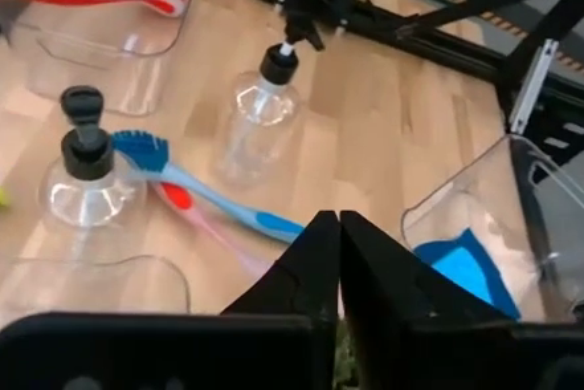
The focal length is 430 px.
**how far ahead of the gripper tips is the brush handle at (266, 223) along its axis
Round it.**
12 in

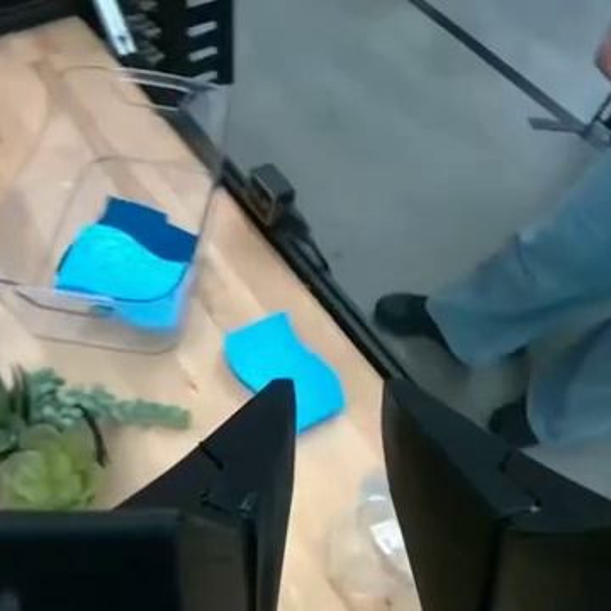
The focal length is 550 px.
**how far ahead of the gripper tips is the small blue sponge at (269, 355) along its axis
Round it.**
14 in

